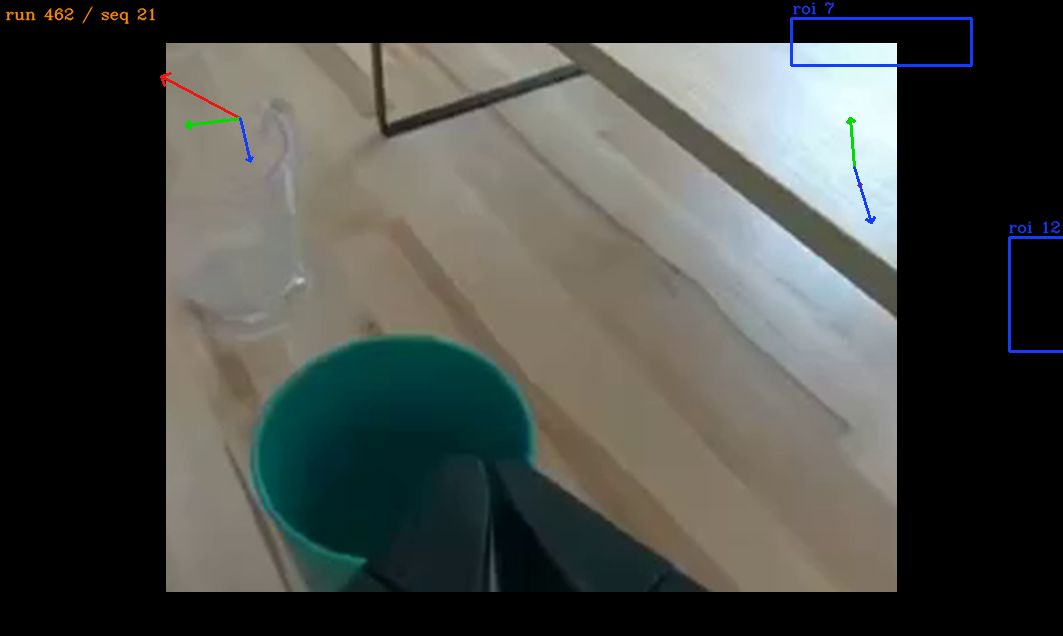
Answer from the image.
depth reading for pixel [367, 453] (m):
0.280
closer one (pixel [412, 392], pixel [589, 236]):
pixel [412, 392]
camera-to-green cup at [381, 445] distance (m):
0.281
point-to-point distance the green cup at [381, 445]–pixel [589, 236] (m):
0.209
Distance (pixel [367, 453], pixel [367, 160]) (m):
0.258
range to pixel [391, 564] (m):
0.074
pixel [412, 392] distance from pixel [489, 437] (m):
0.028
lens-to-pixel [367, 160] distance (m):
0.495
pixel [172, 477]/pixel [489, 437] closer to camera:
pixel [489, 437]
